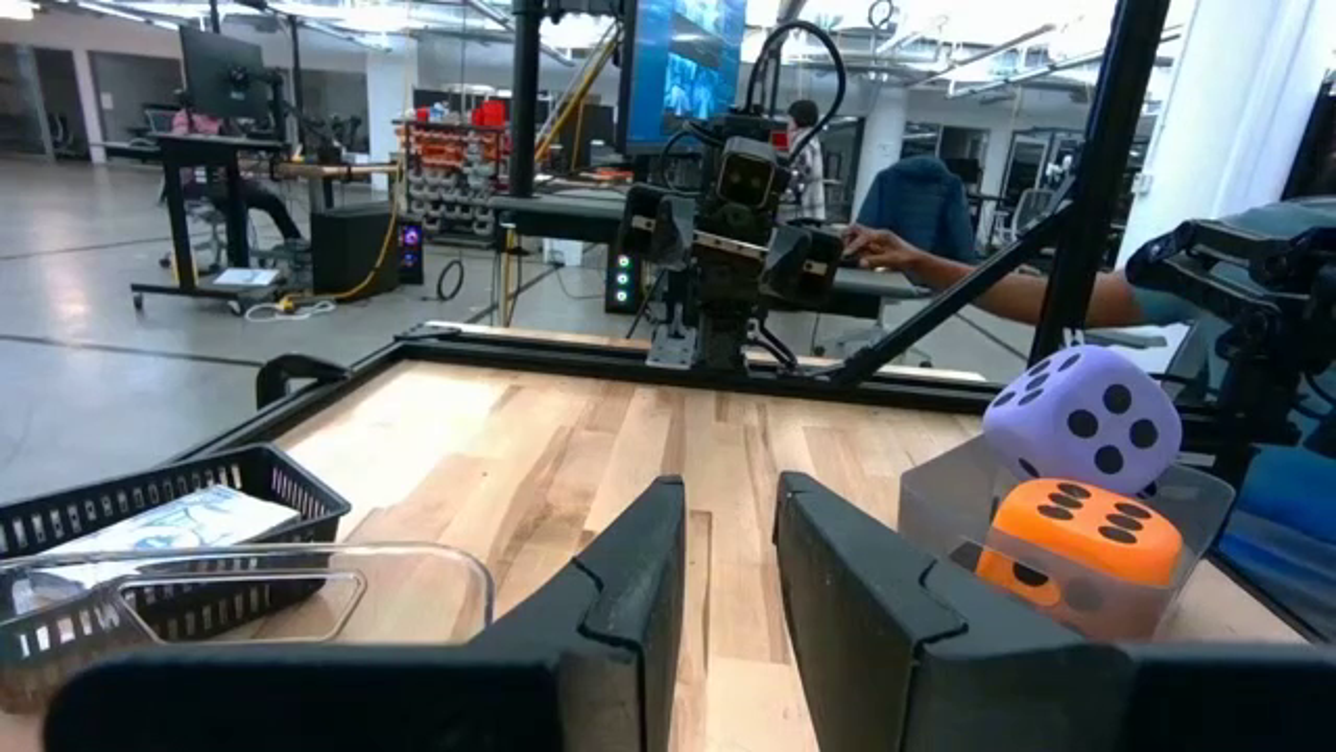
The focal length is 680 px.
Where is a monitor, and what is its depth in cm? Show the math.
Location: (224, 61)
Opposite edges: (186, 76), (266, 71)
Size in the image = sqrt((266 - 186)^2 + (76 - 71)^2) = 80 px
Real size ≈ 42.9 cm
Depth = focal length * real size / size in the image = 680 * 42.9 / 80 = 364.6 cm
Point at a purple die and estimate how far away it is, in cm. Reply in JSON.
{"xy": [1082, 425], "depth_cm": 40.1}
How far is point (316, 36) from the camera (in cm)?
469.4
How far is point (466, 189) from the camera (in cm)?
511.2
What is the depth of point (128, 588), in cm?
28.8
